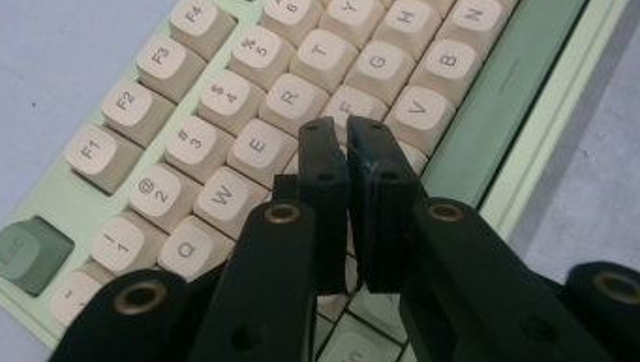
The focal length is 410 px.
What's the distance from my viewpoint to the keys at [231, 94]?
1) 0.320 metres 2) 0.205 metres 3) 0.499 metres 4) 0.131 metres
4
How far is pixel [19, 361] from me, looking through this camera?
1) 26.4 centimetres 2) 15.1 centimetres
2
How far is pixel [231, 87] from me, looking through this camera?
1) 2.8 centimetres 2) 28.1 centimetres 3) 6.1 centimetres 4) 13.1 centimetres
4
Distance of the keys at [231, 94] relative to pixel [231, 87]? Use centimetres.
0.3 centimetres
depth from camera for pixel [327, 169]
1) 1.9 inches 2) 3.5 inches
2
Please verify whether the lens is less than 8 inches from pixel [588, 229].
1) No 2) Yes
2
